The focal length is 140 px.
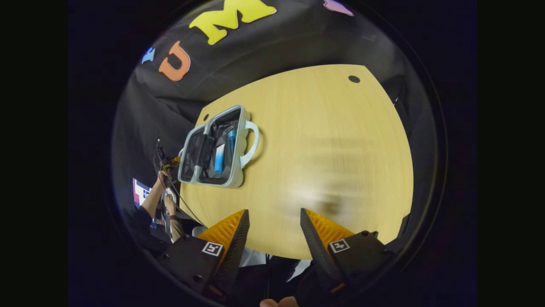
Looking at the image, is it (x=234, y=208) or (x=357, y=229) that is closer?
(x=357, y=229)

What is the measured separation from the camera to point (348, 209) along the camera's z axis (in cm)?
30.4

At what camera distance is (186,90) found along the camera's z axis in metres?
0.659

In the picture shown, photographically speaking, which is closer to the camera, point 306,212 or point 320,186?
point 306,212

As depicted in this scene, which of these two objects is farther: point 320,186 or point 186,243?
point 320,186

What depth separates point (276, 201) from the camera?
16.16 inches

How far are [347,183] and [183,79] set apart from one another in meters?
0.989

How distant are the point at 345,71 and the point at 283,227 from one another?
28.51 inches

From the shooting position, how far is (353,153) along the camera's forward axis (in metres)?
0.339

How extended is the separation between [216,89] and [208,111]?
173mm

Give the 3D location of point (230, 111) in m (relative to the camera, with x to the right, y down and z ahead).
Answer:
(-0.160, -0.252, 0.510)

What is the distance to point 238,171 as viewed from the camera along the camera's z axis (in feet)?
1.466

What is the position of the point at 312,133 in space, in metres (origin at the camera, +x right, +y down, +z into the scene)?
(0.132, -0.115, 0.408)

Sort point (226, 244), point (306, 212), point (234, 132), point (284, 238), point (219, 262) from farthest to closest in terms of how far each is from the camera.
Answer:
point (234, 132) → point (284, 238) → point (306, 212) → point (226, 244) → point (219, 262)

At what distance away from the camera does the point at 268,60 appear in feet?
1.564

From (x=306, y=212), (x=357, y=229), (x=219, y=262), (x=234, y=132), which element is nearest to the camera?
(x=219, y=262)

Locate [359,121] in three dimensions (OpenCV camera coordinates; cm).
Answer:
(27.7, -15.8, 34.9)

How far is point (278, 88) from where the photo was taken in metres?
0.519

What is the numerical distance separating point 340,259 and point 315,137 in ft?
1.285

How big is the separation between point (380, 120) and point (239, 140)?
47.3cm

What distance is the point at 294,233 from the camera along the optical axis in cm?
35.8

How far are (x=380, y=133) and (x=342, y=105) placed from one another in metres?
0.164

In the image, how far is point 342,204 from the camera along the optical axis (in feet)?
1.036
